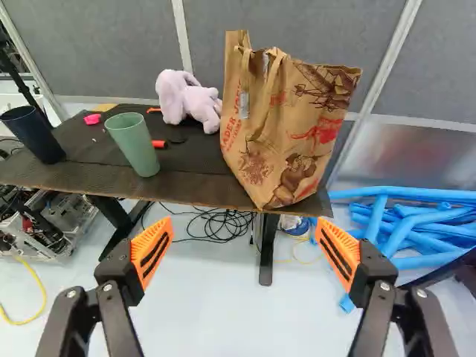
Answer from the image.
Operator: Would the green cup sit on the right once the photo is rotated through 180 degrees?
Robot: Yes.
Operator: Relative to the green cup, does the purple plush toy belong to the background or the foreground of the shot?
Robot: The background.
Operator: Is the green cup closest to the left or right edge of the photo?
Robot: Left.
